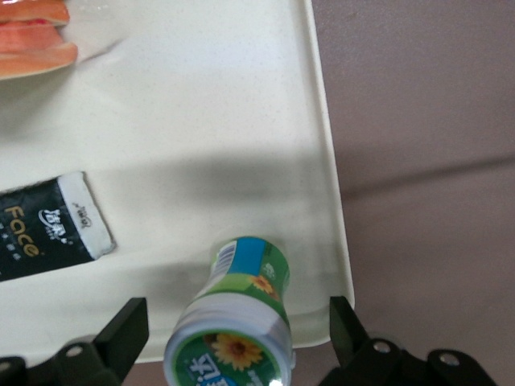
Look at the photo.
how much do we shift the wrist sideways to center the fingers on the tray near [188, 112]
Answer in a sentence.
Measured sideways from the fingers, the position of the tray near [188, 112] is 33 mm to the left.
How much reach is still needed along the approach axis to get level with the tray near [188, 112]? Answer in a sentence.
The approach depth from the fingertips to the tray near [188, 112] is about 38 mm.
To have my jaws aim straight at the tray near [188, 112], which way in my camera view: up or down? Answer in a sentence.
In the gripper's camera frame, the direction toward the tray near [188, 112] is up.
